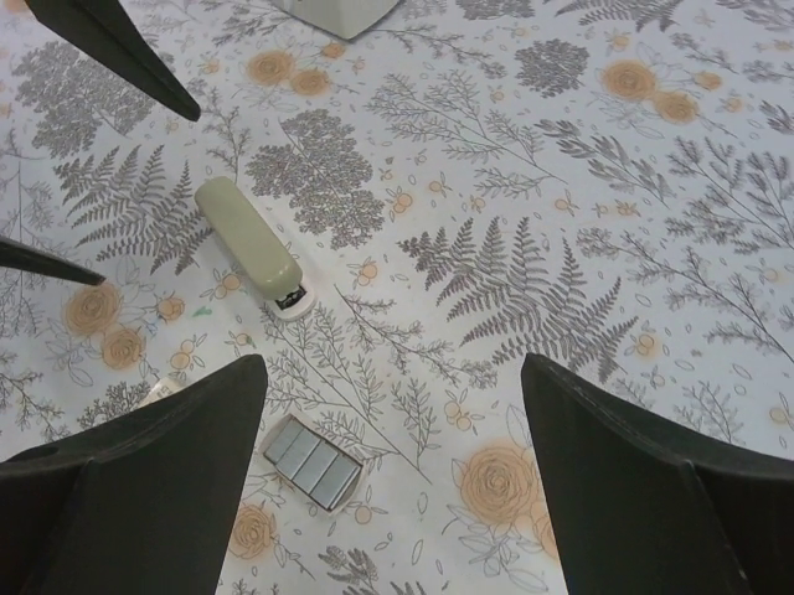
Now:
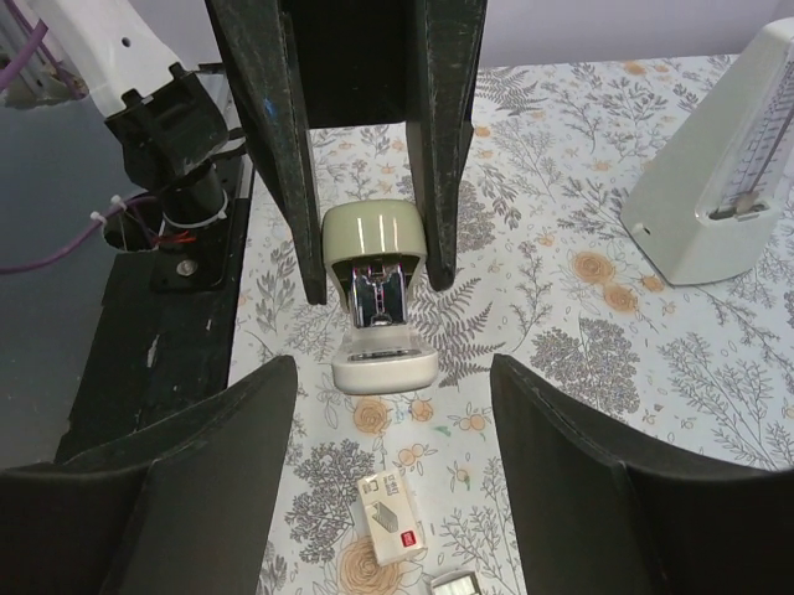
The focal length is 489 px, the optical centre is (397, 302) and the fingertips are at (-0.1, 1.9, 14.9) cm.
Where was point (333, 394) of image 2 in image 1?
[70, 355]
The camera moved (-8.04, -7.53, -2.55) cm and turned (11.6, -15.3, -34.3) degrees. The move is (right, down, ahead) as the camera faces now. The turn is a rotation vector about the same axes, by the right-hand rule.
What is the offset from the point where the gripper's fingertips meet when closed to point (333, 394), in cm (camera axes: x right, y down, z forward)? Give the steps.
Match in image 1: (70, 355)
Lens distortion: small
With the camera's turn undone = (70, 355) rotated by (-11.6, 15.3, 34.3) degrees = (223, 302)
Shift in x = 223 − 333 = -110 px
Pixels from centre = 223 − 397 = -174 px
Depth = (focal length × move right − pixels from centre × move ahead) / shift = (489 × (-8.04) − (-174) × (-2.55)) / (-110) = (-3931.56 − 443.7) / (-110) = -4375.26 / (-110) = 39.8 cm
Right of the camera = (x − centre x) × depth / focal length = (333 − 397) × 39.8 / 489 = -5.2 cm
Down from the camera = (y − centre y) × depth / focal length = (394 − 302) × 39.8 / 489 = 7.5 cm
Offset = (right, down, depth) − fingertips = (-5.2, 7.5, 39.8) − (-0.1, 1.9, 14.9) = (-5.1, 5.6, 24.9) cm
Is that point where the fingertips would close? no
